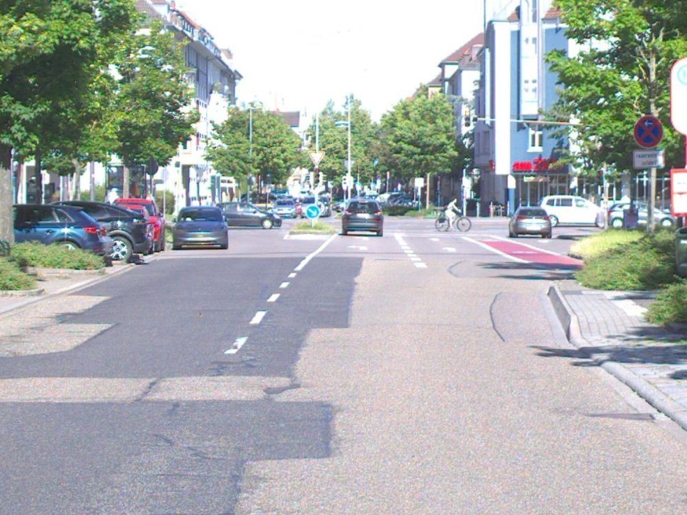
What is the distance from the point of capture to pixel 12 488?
1219 cm

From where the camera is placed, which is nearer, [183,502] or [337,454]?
[183,502]

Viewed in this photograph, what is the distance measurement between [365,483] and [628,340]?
12.6m

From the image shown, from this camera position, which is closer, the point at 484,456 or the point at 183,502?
the point at 183,502

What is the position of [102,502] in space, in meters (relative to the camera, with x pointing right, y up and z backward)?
(-1.17, -1.18, -11.57)

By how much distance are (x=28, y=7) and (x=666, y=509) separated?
2979cm

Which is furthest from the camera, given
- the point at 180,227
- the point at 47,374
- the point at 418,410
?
the point at 180,227

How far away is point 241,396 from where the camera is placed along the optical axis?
702 inches

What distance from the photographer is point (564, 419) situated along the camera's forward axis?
53.9 feet

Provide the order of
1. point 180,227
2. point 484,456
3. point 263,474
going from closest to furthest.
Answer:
point 263,474 < point 484,456 < point 180,227

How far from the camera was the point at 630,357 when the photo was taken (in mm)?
22312

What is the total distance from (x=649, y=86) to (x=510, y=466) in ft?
123

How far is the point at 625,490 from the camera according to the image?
1244 cm

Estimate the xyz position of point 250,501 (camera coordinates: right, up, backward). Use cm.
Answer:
(-46, -120, -1186)

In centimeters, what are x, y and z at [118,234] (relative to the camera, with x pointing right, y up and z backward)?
(-495, 50, -5270)

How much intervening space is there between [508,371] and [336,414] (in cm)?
444

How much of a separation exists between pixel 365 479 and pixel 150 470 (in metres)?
1.19

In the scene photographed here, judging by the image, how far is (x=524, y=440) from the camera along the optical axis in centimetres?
1485

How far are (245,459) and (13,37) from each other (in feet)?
84.3

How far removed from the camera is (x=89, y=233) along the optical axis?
173 ft

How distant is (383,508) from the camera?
37.9 ft

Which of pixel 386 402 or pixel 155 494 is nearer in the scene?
pixel 155 494

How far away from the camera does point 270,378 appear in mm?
19383
